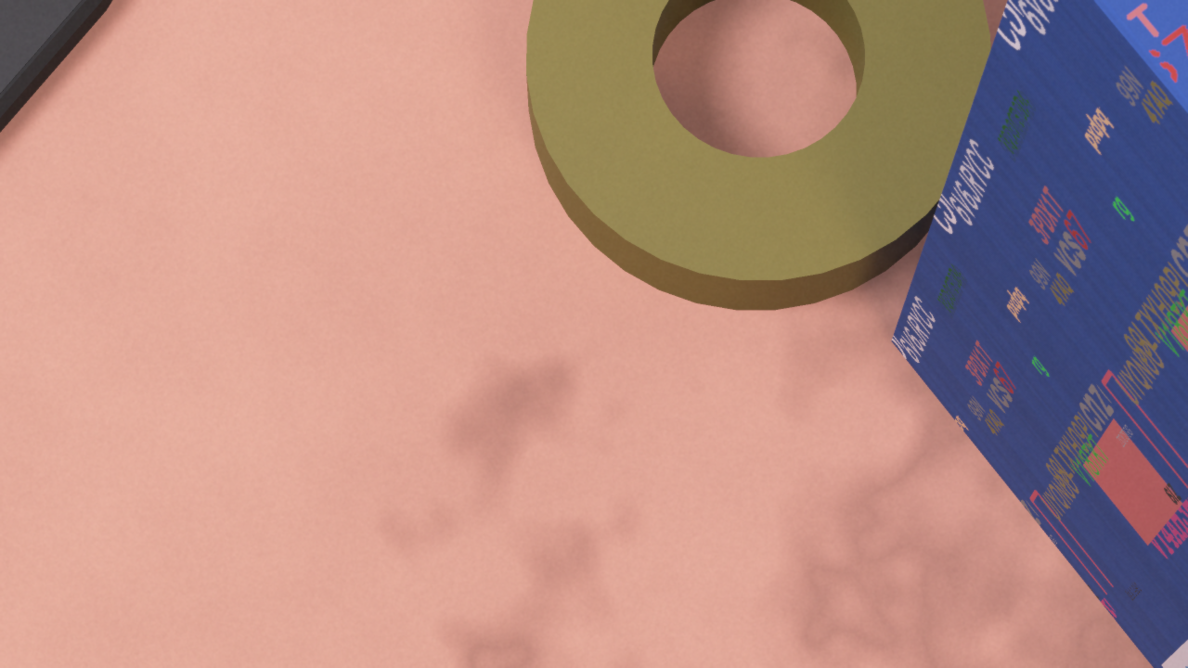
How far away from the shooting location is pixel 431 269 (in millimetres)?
575

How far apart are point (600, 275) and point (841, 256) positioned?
1.59 inches

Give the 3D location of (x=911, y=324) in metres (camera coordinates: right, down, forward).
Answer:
(0.047, -0.001, 0.552)

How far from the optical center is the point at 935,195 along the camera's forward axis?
1.831 feet

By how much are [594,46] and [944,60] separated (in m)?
0.05

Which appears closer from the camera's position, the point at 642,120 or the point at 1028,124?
the point at 1028,124

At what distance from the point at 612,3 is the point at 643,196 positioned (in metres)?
0.03

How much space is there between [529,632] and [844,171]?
8.4 centimetres

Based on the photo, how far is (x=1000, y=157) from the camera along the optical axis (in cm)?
45.4

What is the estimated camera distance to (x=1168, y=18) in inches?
15.12

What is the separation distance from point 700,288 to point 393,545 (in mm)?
60

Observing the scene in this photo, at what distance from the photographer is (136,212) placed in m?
0.58

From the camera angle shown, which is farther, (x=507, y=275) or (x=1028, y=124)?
(x=507, y=275)

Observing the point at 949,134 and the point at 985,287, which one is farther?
the point at 949,134

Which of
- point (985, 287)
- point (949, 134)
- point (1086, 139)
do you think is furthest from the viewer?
point (949, 134)

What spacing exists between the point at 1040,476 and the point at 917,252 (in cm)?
4.9

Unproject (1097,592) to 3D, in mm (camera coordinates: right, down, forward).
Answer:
(75, 39, 560)

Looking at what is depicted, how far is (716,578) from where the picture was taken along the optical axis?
0.56 meters

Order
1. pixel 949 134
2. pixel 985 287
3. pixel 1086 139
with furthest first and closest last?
pixel 949 134 > pixel 985 287 > pixel 1086 139

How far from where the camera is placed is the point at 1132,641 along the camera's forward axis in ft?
1.84

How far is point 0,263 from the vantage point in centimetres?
57.5

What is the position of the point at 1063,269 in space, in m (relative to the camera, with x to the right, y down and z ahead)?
(0.058, -0.008, 0.461)

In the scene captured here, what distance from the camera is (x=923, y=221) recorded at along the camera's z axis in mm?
561
